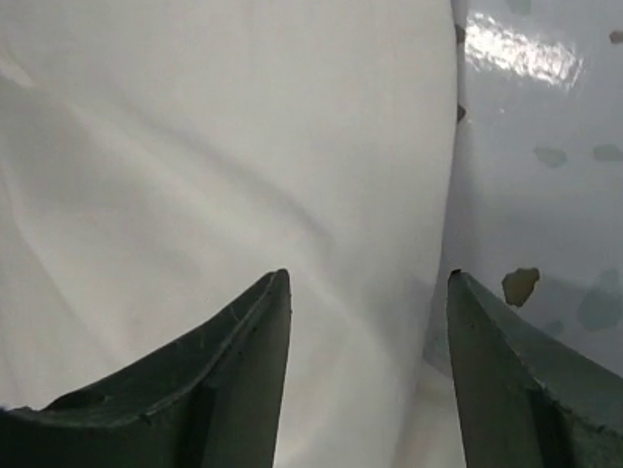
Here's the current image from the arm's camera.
Operator: sideways offset the off-white cloth at <121, 143> vs gripper
Use cm.
Robot: 9.7 left
Operator: fingertips to the off-white cloth at <121, 143>, forward component along the approach axis only? Use cm.
Robot: 9.2
